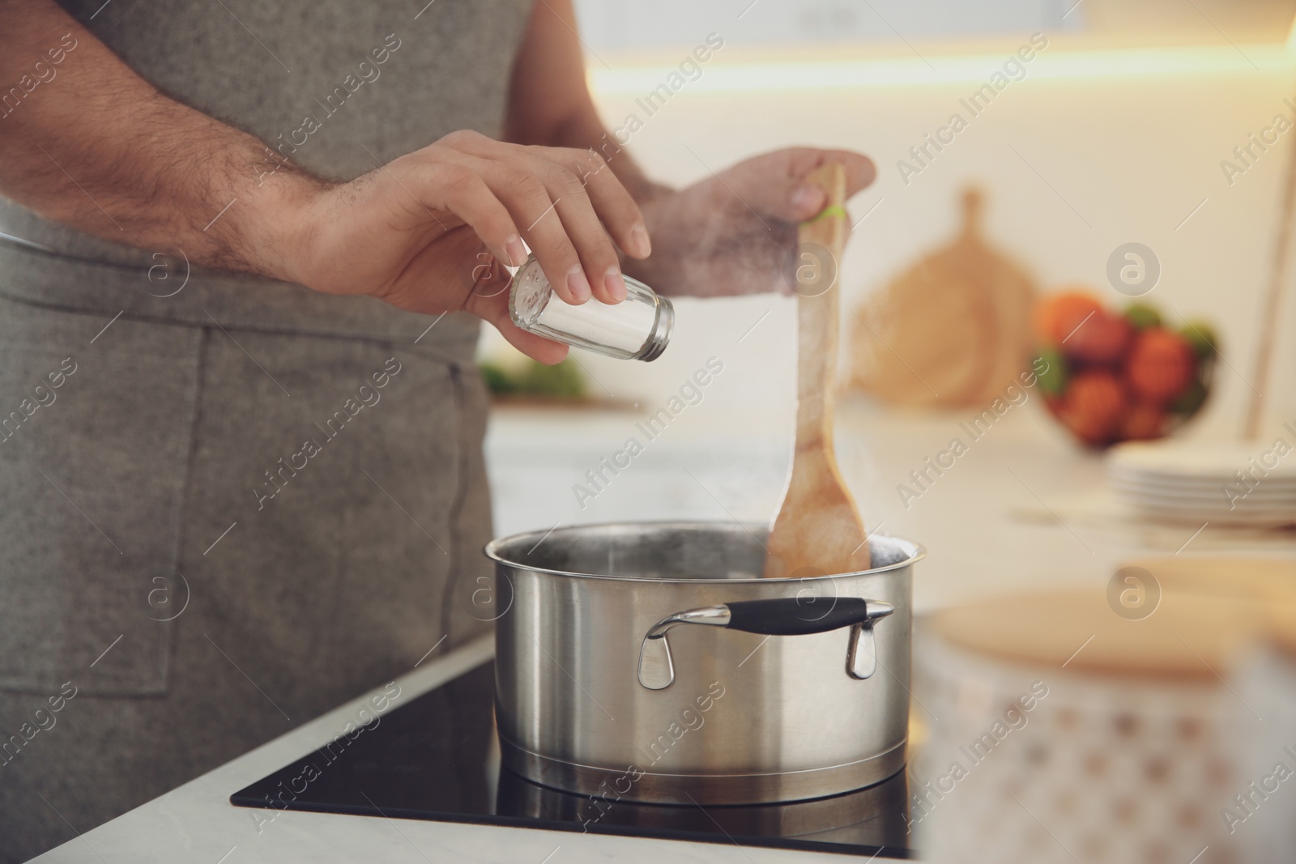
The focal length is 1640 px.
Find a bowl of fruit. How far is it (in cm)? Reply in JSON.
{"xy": [1120, 368], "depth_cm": 208.5}
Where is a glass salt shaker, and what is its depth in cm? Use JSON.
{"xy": [593, 317], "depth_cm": 81.5}
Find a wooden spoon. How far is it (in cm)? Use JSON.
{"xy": [816, 470], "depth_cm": 94.2}
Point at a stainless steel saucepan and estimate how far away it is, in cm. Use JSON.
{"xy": [697, 666], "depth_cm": 78.1}
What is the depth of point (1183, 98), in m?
2.423
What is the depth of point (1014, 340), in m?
2.540
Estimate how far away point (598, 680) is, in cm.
79.8
